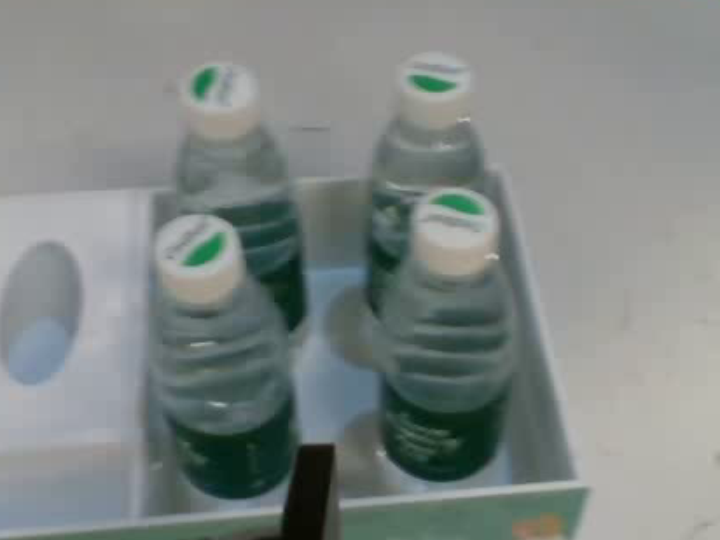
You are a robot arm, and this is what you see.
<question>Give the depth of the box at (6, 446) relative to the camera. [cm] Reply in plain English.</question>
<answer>The box at (6, 446) lies at roughly 46.7 cm from the camera.</answer>
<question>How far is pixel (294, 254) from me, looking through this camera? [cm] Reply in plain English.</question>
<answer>Pixel (294, 254) has a depth from the camera of 51.1 cm.</answer>
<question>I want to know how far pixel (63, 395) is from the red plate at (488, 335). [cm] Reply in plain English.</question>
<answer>I can't tell, because I don't see any red plate.</answer>
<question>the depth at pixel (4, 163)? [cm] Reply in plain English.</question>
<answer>From the look of it, pixel (4, 163) is 68.5 cm from the camera.</answer>
